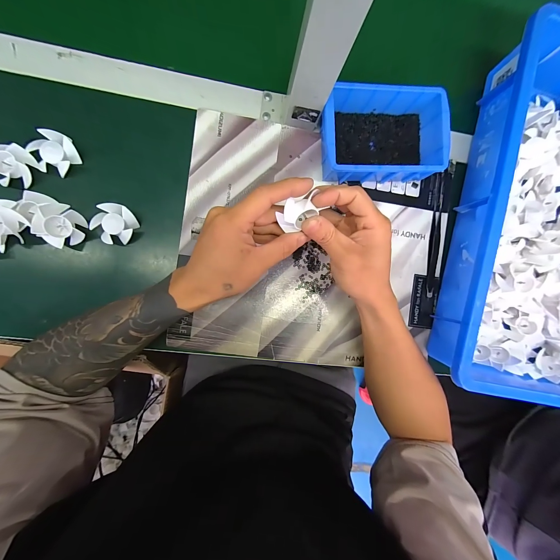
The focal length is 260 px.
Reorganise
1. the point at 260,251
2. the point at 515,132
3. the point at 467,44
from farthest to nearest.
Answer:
the point at 467,44 > the point at 515,132 > the point at 260,251

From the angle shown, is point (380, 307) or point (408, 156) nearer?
point (380, 307)

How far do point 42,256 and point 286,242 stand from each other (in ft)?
0.951

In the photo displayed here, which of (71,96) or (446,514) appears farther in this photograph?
(71,96)

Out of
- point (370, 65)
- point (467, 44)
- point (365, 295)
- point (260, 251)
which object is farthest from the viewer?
point (370, 65)

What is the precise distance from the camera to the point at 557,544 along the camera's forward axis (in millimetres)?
413

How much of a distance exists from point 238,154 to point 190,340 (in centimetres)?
23.8

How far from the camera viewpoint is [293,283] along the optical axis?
13.02 inches

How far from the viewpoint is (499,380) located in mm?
333

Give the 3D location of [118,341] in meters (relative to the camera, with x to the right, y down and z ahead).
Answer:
(-0.154, 0.059, 0.244)

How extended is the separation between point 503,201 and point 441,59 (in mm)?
251

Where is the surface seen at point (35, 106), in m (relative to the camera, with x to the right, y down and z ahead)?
(-0.283, -0.201, 0.295)

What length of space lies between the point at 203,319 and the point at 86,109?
11.10 inches

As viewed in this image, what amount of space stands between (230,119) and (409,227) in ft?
0.890

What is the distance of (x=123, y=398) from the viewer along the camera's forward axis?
1.945 ft

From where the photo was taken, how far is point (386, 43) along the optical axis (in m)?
0.382

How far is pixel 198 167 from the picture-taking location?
12.42 inches

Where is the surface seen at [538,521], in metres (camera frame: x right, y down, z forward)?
(0.445, 0.416, 0.440)

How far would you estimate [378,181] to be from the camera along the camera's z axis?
1.119 feet

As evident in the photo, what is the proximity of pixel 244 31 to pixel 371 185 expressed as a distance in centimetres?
59.5

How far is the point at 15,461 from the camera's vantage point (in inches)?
7.66

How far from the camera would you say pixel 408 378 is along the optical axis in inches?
11.33
